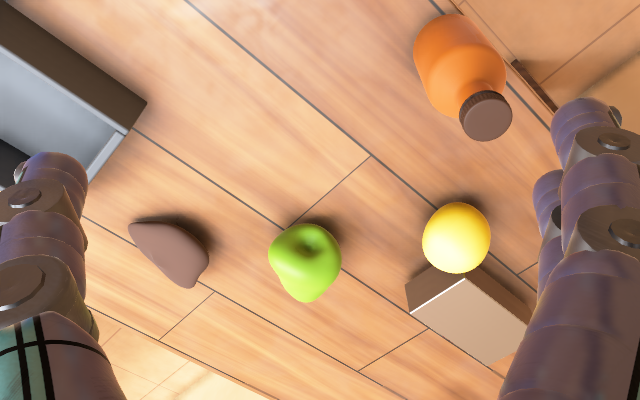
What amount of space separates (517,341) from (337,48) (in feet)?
1.159

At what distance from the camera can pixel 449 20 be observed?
0.344 metres

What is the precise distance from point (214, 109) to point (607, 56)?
3.689 ft

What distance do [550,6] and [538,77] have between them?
17.0 cm

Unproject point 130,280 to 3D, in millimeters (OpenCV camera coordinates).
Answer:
(-206, 88, 531)

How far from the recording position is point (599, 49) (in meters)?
1.163

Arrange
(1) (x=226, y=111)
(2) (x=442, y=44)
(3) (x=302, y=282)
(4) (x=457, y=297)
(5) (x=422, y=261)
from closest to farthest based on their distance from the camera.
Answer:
(2) (x=442, y=44), (1) (x=226, y=111), (3) (x=302, y=282), (4) (x=457, y=297), (5) (x=422, y=261)

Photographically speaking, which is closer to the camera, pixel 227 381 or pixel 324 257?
pixel 324 257

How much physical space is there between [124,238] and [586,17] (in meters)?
1.118

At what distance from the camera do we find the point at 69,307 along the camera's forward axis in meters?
0.064

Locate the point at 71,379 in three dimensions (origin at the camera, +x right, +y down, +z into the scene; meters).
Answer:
(-0.026, 0.019, 0.052)

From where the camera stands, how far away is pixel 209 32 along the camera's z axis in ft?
1.210

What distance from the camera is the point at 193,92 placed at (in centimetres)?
39.8

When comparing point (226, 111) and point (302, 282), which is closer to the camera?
point (226, 111)

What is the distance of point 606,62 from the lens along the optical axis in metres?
1.182

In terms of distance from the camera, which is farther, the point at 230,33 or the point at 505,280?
the point at 505,280

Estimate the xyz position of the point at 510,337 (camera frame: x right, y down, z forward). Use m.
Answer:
(0.197, 0.142, 0.506)

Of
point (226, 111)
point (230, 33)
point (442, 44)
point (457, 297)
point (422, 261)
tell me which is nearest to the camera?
point (442, 44)

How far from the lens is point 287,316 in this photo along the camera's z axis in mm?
565

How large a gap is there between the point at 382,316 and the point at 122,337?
1.560 m

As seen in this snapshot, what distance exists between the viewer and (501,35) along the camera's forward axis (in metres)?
1.145

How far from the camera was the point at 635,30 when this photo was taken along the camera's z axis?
1135 millimetres

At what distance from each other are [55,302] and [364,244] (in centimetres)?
44.4
